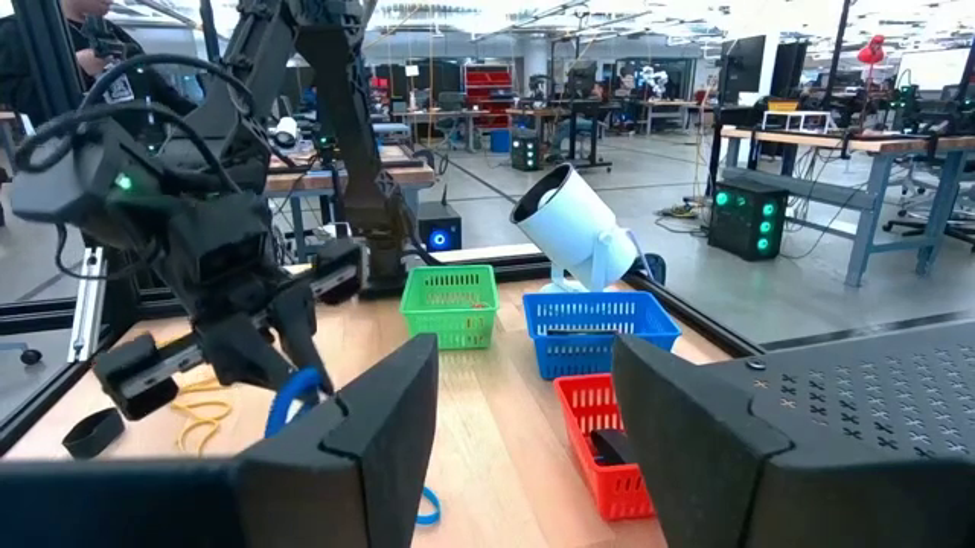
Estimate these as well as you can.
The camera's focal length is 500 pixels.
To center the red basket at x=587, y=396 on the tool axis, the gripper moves 7.5 cm to the right and 19.2 cm down.
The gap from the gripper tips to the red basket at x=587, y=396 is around 33.3 cm.
